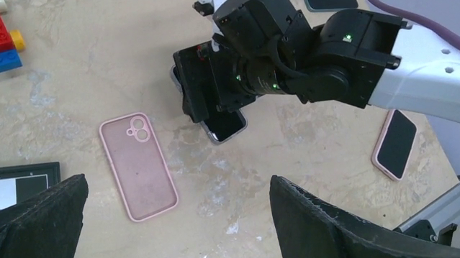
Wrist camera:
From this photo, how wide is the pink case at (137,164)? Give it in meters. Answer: About 0.075 meters, judging by the image.
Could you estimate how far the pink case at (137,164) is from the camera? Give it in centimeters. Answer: That's 45.3 centimeters.
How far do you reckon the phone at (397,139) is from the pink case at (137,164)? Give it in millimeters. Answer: I get 541 millimeters.
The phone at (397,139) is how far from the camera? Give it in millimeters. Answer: Roughly 642 millimeters from the viewpoint.
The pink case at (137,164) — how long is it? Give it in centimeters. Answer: That's around 15.1 centimeters.
